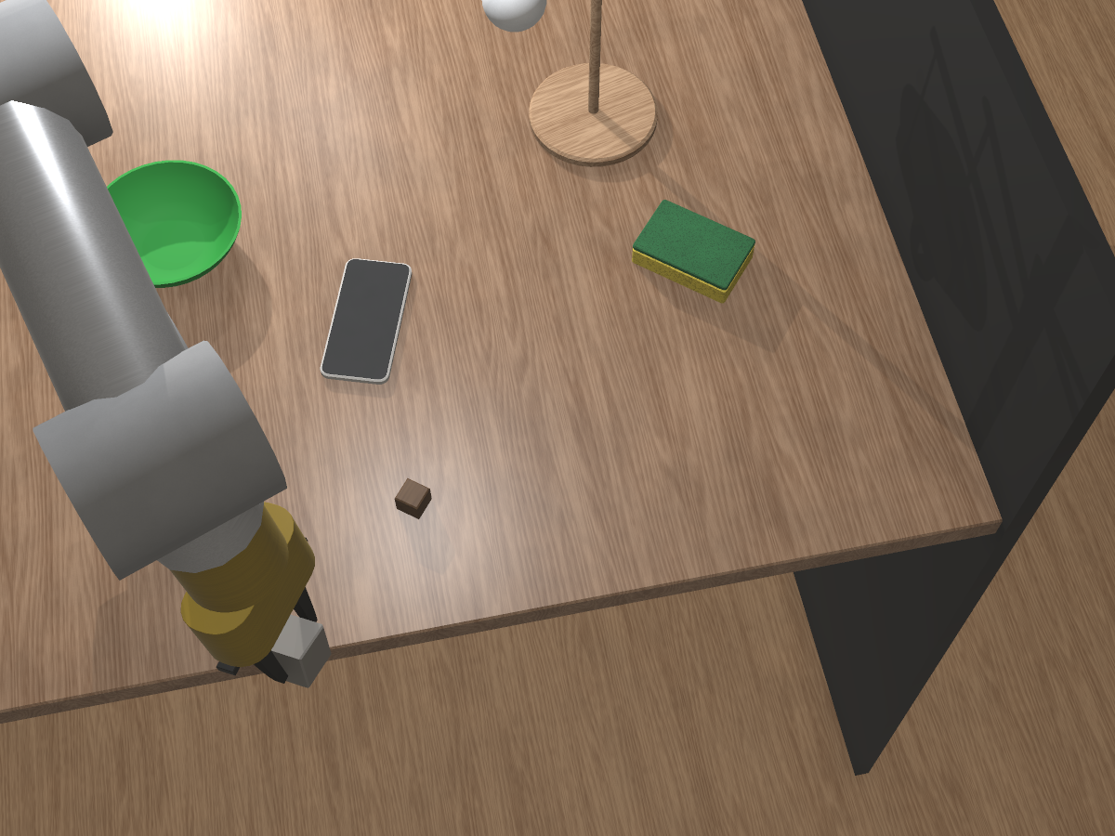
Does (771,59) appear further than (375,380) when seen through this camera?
Yes

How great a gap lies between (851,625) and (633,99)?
31.29 inches

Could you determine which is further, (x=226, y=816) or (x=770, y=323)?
(x=226, y=816)

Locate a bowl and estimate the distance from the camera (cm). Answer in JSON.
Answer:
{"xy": [177, 218], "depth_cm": 158.0}

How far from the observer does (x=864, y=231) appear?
1.573 metres

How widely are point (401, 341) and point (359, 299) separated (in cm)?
6.5

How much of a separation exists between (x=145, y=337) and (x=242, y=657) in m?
0.242

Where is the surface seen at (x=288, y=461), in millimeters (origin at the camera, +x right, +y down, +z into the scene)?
(-262, 42, 1441)

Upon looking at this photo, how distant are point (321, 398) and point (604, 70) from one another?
0.507 m

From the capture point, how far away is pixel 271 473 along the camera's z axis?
2.874ft

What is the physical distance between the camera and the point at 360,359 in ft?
4.881

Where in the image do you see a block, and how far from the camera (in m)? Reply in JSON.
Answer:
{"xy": [302, 650], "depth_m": 1.079}

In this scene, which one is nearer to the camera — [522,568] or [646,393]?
[522,568]

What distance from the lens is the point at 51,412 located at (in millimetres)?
1469

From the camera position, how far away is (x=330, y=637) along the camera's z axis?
4.437 ft

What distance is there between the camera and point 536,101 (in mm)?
1644

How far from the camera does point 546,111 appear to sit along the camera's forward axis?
163.8 cm

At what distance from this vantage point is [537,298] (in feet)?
5.029

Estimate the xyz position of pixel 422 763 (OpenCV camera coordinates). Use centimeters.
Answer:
(-19.5, 49.9, 214.3)
